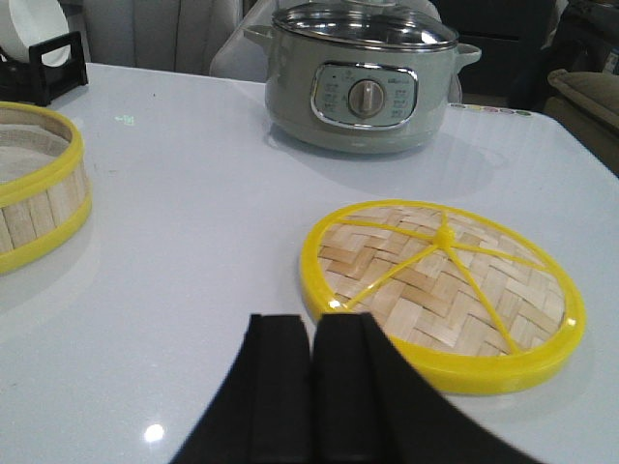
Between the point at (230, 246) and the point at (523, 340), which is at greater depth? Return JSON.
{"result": "point at (230, 246)"}
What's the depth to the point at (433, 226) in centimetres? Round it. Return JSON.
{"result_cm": 41}
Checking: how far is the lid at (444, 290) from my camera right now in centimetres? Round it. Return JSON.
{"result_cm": 34}
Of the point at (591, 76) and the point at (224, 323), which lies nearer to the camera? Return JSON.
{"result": "point at (224, 323)"}
